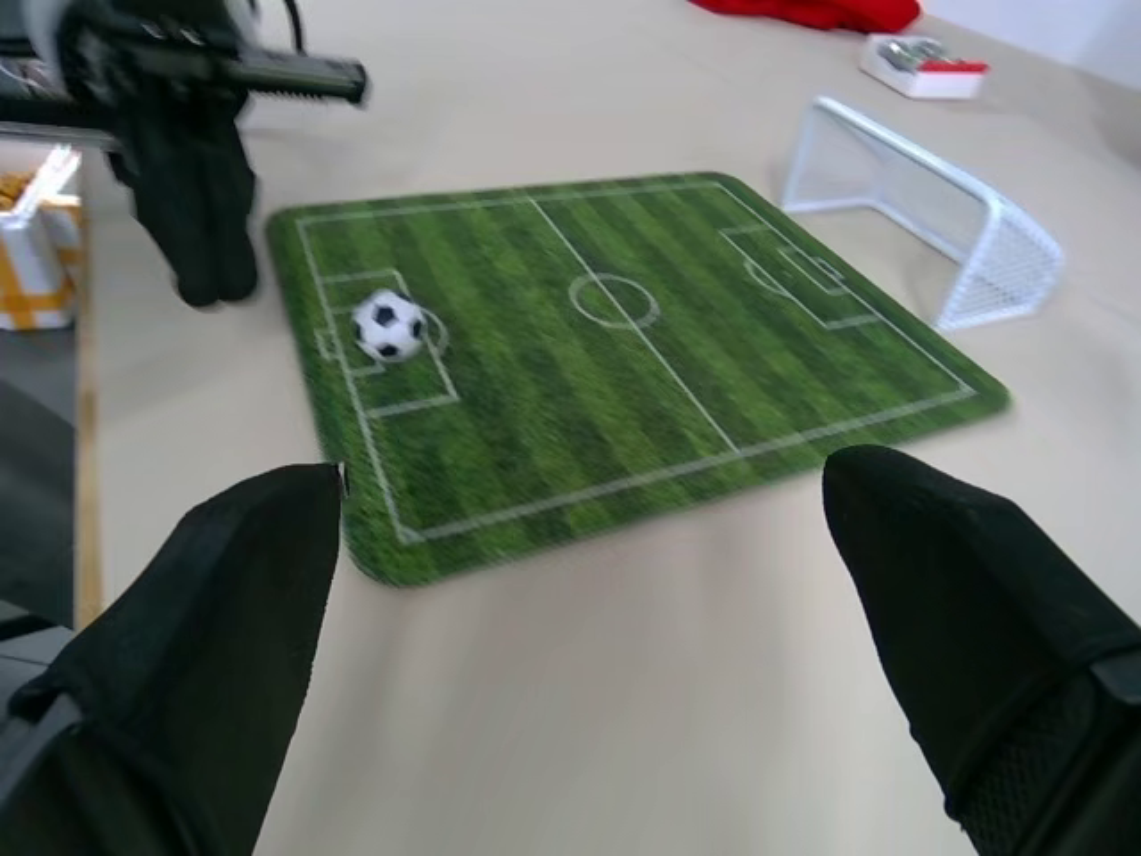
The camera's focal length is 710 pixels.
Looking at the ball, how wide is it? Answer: 2.2 cm
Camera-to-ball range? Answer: 22.7 cm
